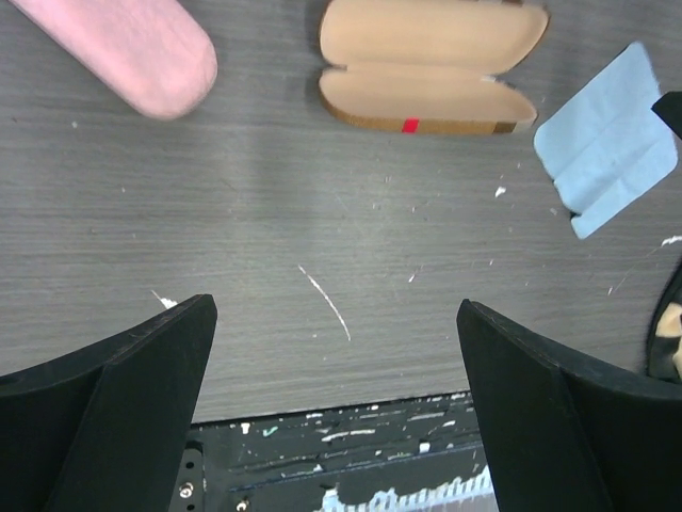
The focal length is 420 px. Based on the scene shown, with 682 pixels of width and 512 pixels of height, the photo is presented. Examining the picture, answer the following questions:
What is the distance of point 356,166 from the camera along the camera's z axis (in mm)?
311

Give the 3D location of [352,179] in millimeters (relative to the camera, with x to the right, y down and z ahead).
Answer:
(8, -58, 313)

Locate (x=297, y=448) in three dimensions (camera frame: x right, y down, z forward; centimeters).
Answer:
(-3.8, 16.4, 35.9)

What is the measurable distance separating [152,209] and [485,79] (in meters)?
0.26

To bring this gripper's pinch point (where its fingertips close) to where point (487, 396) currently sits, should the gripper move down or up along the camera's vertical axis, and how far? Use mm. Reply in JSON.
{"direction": "down", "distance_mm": 23}

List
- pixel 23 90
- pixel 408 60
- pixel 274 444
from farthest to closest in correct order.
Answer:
pixel 274 444 > pixel 408 60 > pixel 23 90

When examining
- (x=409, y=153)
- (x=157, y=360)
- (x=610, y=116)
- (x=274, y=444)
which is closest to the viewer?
(x=157, y=360)

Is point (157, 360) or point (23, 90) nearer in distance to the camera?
point (157, 360)

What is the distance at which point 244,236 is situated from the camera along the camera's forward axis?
299 mm

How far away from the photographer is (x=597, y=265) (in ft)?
1.36

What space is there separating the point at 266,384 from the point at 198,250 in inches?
4.81

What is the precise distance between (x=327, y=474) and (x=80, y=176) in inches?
12.21

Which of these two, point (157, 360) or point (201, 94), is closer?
point (157, 360)

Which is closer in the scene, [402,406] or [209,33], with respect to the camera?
[209,33]

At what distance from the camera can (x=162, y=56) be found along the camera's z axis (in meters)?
0.22

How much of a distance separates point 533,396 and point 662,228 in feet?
1.49

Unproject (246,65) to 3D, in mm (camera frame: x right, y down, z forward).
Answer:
(-62, -125, 270)

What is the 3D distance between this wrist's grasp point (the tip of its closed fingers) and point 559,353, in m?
0.08

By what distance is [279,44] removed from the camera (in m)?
0.27

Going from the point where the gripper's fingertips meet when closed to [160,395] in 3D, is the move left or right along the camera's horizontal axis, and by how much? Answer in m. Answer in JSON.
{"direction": "left", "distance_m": 0.043}

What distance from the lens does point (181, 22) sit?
225 mm

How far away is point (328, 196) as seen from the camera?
31.0cm

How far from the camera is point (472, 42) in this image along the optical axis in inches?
11.55

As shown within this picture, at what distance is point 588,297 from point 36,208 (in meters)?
0.48

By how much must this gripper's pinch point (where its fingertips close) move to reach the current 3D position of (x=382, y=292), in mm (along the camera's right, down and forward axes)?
(36, 12, 196)

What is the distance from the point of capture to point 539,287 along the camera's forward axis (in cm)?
39.9

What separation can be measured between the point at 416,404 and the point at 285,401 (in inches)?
4.94
